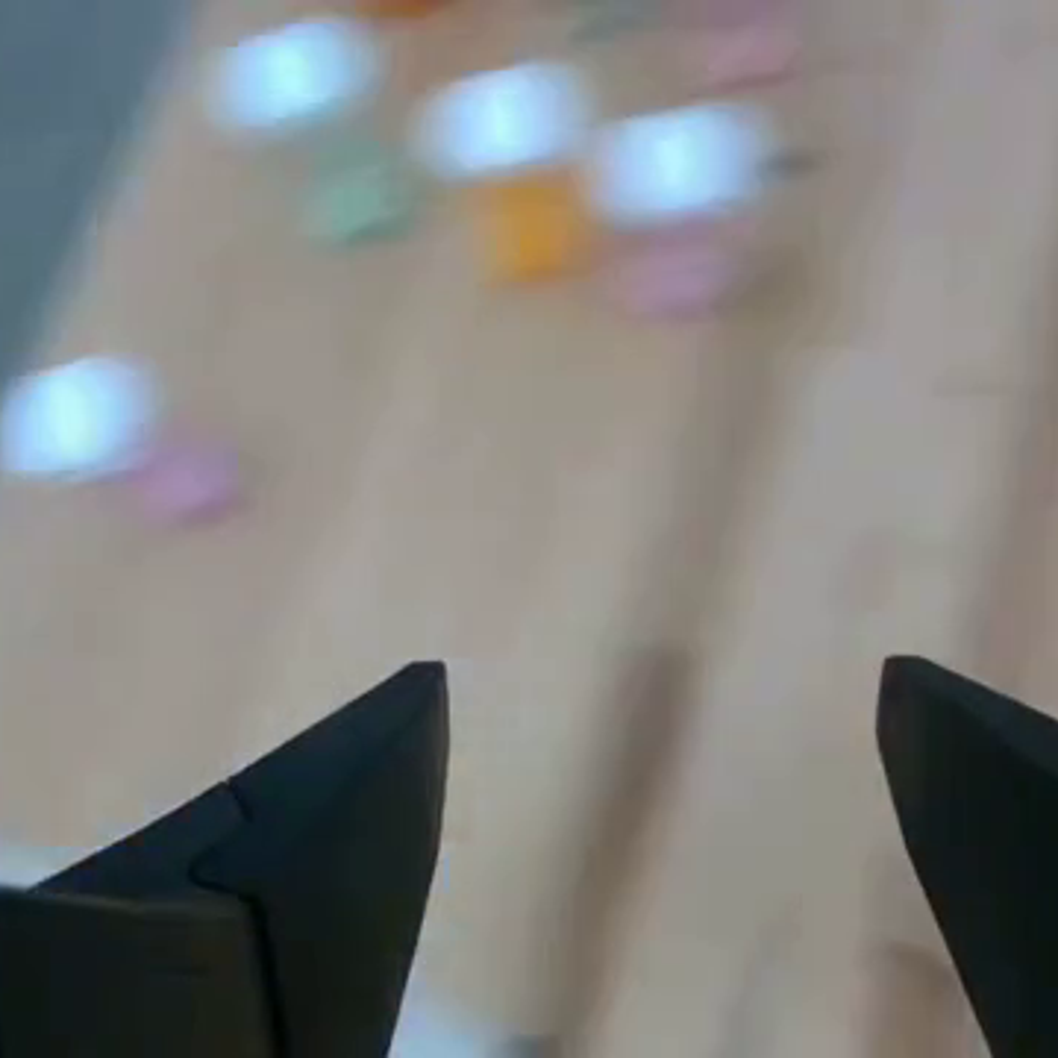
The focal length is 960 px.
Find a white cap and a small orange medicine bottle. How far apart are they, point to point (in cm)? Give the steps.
White cap: at (680, 160), depth ≈ 21.3 cm
Small orange medicine bottle: at (504, 121), depth ≈ 22.0 cm
Gap across the image ≈ 4.2 cm
Depth gap = 22.0 − 21.3 = 0.7 cm
Total distance = √(gap across the image² + depth gap²) = √(4.2² + 0.7²) = 4.3 cm
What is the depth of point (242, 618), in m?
0.259
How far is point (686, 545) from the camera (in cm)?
40.4
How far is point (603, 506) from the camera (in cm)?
25.8
